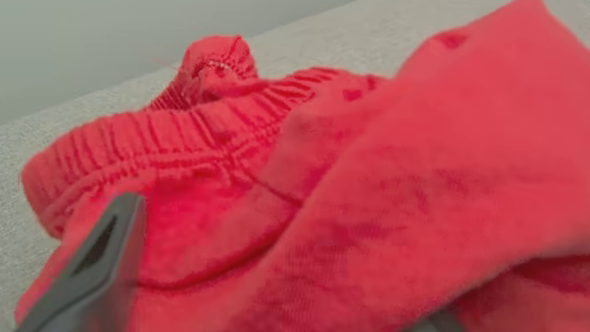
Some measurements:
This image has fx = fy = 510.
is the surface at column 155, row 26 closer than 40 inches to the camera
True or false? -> True.
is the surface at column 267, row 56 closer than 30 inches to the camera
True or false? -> True.
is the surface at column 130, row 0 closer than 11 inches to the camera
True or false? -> False.
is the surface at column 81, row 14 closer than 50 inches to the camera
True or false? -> True.
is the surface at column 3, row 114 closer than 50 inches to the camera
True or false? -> True.
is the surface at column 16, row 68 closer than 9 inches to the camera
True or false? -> False.
